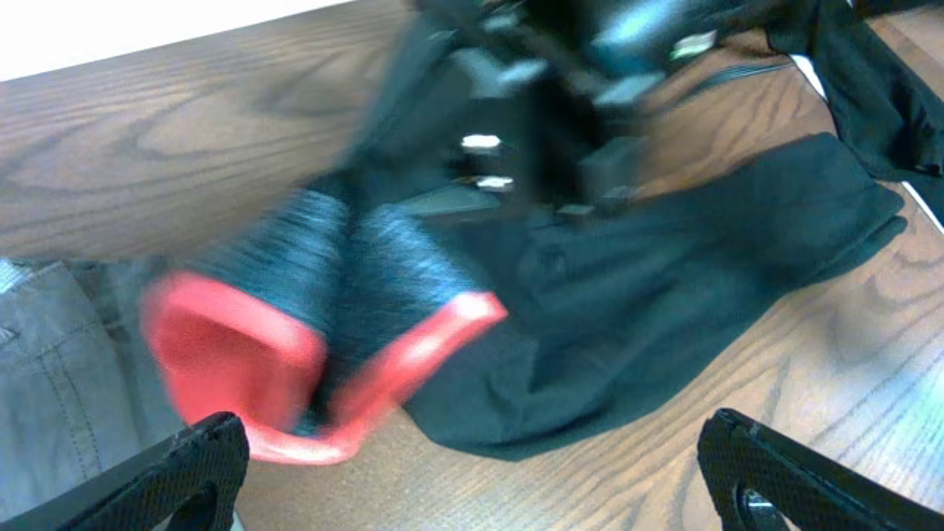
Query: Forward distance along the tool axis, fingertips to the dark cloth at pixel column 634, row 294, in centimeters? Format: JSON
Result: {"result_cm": 28.4}
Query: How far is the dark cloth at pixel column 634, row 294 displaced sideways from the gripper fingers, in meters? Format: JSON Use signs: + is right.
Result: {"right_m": 0.135}
